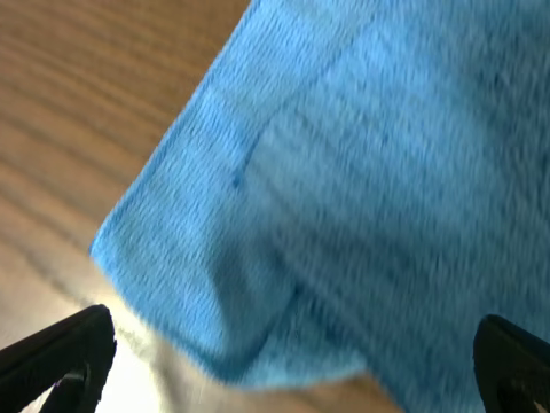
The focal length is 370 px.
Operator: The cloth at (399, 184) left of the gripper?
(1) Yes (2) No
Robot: (2) No
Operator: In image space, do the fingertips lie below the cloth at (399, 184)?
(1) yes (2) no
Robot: (1) yes
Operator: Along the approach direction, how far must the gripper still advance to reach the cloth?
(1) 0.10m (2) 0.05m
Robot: (2) 0.05m
